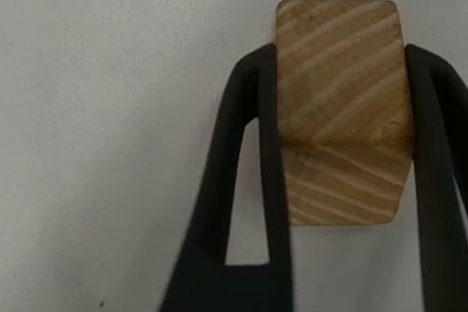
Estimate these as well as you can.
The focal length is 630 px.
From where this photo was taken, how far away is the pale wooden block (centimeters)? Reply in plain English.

From the lens, the pale wooden block is about 10.8 cm away.

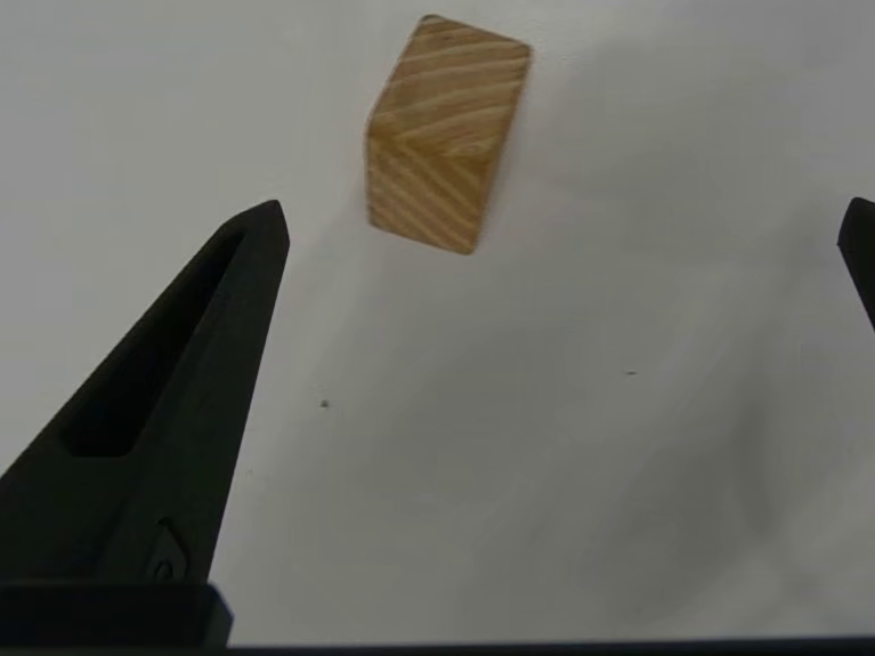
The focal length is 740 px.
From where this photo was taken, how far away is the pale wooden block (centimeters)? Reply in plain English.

From the lens, the pale wooden block is about 14.2 cm away.

